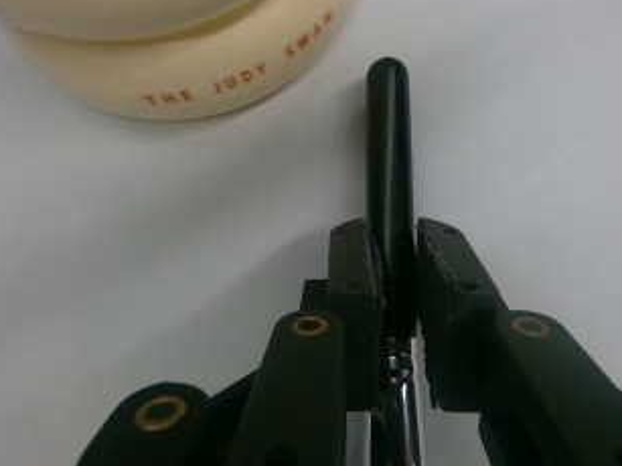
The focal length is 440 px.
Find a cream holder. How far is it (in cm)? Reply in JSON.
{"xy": [189, 73], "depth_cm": 10.5}
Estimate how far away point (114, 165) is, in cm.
12.8
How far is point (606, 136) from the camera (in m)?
0.126
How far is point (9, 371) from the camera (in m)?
0.112
